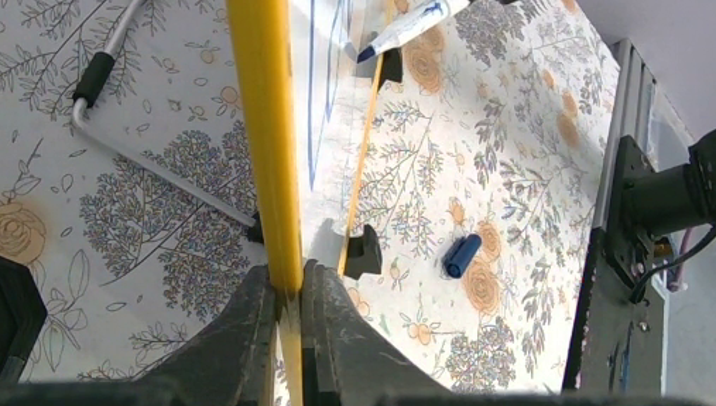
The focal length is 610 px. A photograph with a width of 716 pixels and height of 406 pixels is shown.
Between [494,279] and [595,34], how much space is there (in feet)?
1.529

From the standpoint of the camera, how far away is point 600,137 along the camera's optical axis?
685mm

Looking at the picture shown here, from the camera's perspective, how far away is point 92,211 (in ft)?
0.831

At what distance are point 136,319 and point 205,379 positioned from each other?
19.4cm

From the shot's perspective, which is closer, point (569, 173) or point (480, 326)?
point (480, 326)

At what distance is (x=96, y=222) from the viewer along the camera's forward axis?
0.830ft

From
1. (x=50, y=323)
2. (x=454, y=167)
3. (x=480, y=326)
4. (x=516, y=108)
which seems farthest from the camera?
(x=516, y=108)

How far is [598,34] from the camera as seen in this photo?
78.8 cm

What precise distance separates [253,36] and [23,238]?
0.207 metres

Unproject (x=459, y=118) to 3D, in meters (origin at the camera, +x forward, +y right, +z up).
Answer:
(0.492, 0.079, 0.067)

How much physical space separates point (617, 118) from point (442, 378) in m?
0.490

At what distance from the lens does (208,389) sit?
0.235ft

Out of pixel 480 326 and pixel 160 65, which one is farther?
pixel 480 326

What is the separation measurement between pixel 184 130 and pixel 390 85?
18.4 cm

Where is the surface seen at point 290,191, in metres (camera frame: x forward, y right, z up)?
(0.089, -0.010, 0.002)

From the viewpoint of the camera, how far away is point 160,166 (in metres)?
0.284

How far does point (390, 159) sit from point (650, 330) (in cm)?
35.4

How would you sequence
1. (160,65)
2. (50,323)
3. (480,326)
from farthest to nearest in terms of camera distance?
(480,326)
(160,65)
(50,323)

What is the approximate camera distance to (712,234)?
0.599 m

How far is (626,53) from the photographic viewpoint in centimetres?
84.2

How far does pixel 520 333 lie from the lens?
45.4cm

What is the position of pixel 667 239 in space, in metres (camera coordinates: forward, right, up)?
(0.691, 0.336, -0.040)

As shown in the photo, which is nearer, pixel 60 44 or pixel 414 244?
pixel 60 44
